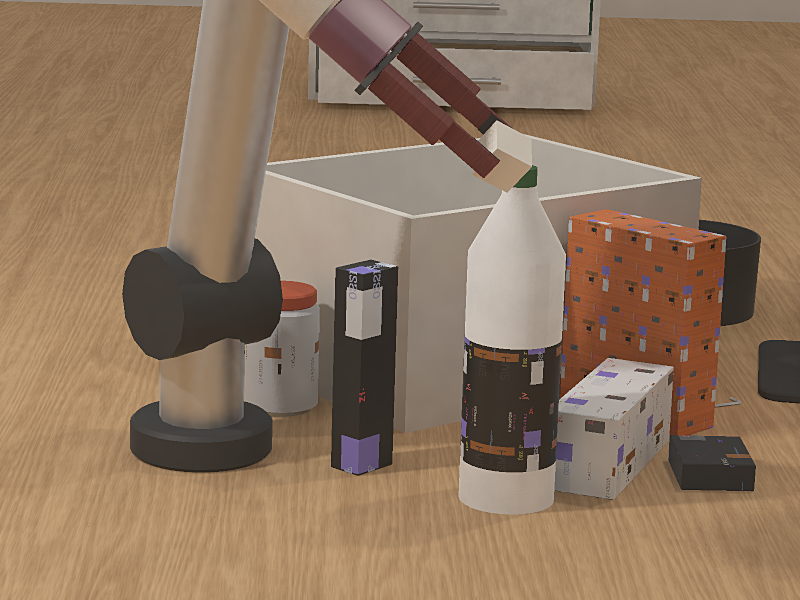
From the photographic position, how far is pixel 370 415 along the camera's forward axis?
2.115 metres

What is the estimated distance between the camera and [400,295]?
7.299 feet

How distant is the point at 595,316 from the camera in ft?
7.570

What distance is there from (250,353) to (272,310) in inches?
6.32

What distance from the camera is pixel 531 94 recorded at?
13.270 feet

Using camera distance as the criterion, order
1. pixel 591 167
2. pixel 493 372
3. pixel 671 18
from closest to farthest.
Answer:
1. pixel 493 372
2. pixel 591 167
3. pixel 671 18

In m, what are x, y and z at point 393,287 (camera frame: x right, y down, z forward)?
(-0.006, -0.012, 2.105)

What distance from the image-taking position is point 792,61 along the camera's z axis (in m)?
4.812

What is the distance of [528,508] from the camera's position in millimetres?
2033

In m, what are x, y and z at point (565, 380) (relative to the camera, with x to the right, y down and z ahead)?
(0.173, 0.084, 2.351)

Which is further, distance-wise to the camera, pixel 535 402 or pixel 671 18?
pixel 671 18

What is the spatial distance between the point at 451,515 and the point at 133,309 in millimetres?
368

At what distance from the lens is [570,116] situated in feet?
13.339

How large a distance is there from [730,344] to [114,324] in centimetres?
71.6

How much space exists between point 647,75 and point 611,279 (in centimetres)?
233.7

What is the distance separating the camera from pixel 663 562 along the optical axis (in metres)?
1.926

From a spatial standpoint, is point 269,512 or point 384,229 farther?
point 384,229
